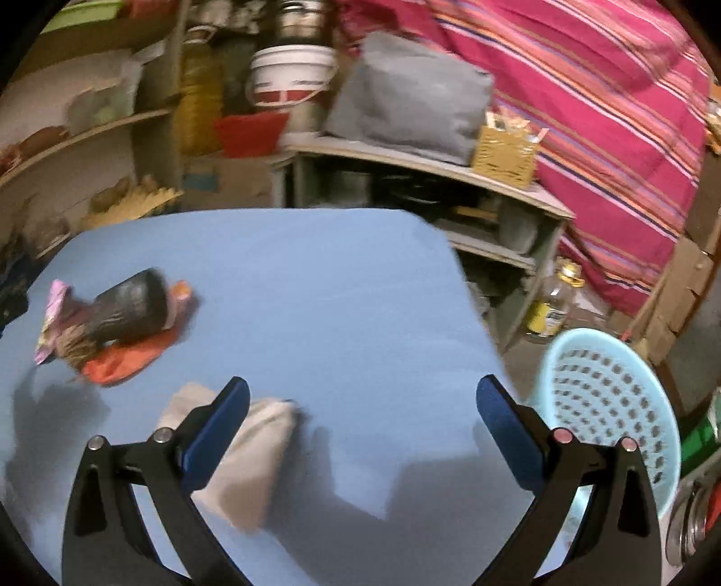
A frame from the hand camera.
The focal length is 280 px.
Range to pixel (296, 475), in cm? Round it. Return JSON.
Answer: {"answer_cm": 14}
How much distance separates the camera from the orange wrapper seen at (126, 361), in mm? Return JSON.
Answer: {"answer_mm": 173}
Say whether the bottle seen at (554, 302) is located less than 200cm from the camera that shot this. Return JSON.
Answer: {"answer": true}
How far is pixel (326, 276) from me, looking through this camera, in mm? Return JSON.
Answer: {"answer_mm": 304}
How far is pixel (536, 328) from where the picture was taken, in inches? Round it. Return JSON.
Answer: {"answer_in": 36}
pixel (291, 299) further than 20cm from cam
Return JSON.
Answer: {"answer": true}
